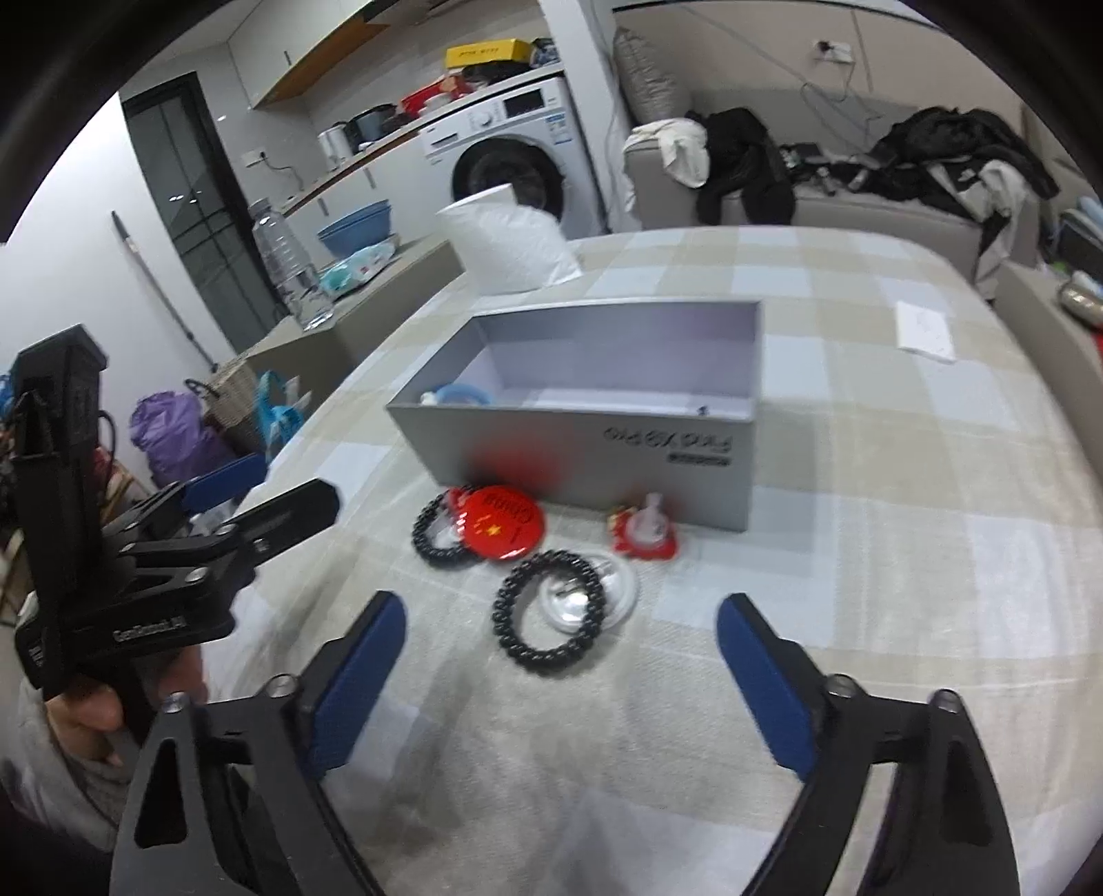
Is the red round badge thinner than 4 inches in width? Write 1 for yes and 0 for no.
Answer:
1
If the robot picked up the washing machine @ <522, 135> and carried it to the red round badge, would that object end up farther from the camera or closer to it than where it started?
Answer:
closer
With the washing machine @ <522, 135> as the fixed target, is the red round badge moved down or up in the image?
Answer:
up
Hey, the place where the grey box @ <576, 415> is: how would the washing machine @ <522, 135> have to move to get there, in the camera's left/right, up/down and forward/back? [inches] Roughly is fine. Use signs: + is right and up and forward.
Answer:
+6, -44, -36
